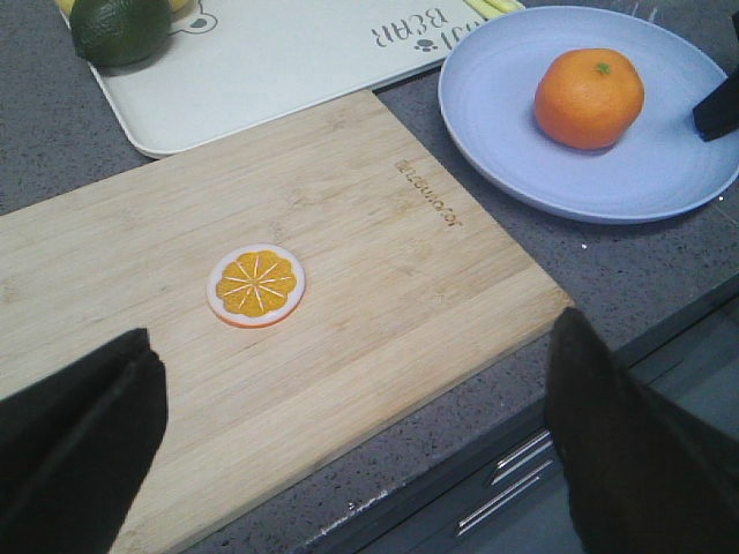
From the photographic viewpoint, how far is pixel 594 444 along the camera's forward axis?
3.47 inches

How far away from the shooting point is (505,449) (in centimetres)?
33.6

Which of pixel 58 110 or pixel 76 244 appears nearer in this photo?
pixel 76 244

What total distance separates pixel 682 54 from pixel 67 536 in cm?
53.8

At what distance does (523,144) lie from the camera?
431 mm

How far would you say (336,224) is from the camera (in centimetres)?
36.6

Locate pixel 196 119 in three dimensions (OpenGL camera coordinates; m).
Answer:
(-0.135, 0.103, -0.444)

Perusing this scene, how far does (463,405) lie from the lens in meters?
0.305

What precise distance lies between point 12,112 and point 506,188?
38.4 centimetres

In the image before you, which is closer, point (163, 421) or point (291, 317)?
point (163, 421)

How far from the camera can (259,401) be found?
0.959 feet

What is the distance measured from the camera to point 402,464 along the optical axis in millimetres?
284

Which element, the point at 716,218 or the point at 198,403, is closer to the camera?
the point at 198,403

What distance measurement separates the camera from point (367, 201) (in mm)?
378

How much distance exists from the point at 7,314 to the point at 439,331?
0.793ft

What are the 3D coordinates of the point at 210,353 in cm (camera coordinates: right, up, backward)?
(-8.7, -5.6, -30.8)

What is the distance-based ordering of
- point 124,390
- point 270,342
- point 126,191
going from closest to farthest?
point 124,390 → point 270,342 → point 126,191

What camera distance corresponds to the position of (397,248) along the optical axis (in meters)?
0.354

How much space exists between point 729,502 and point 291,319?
0.897ft

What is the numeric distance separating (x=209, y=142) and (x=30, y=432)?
36.3cm

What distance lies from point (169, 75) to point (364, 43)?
0.564 ft

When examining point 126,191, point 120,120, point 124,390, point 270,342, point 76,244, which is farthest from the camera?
point 120,120

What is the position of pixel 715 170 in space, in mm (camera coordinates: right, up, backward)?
(245, 58, -406)
